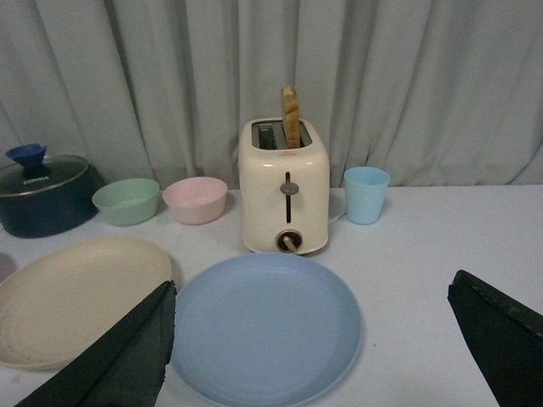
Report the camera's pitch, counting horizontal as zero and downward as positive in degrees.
29
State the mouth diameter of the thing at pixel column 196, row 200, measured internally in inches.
4.2
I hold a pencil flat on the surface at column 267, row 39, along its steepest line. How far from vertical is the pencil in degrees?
3
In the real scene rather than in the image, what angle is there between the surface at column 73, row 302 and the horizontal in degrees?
0
